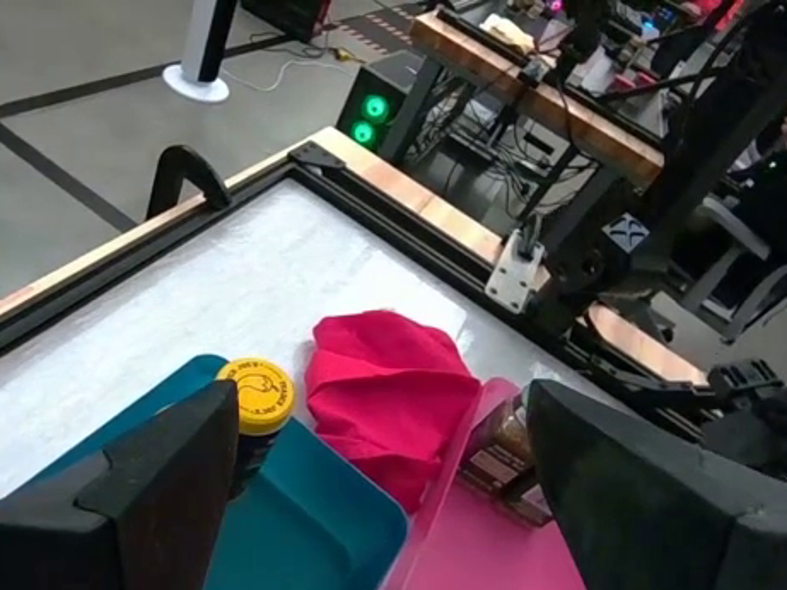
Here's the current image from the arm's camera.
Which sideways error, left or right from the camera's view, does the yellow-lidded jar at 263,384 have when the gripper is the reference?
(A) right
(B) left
B
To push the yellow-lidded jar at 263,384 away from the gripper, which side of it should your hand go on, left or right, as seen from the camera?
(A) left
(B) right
B
